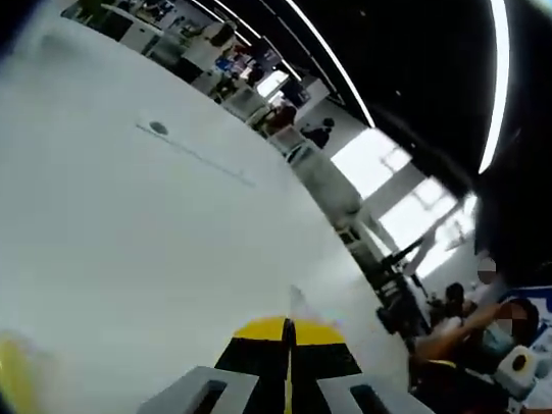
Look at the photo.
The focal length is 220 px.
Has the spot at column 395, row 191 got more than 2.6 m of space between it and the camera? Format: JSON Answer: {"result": true}
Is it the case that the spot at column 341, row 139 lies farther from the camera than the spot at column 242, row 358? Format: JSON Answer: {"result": true}
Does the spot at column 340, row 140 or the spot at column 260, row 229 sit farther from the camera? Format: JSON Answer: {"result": "spot at column 340, row 140"}
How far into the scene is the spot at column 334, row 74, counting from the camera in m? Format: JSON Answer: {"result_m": 4.65}
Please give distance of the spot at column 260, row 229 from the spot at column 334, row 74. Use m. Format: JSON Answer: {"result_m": 5.69}
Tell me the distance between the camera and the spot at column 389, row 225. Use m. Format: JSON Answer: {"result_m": 4.19}
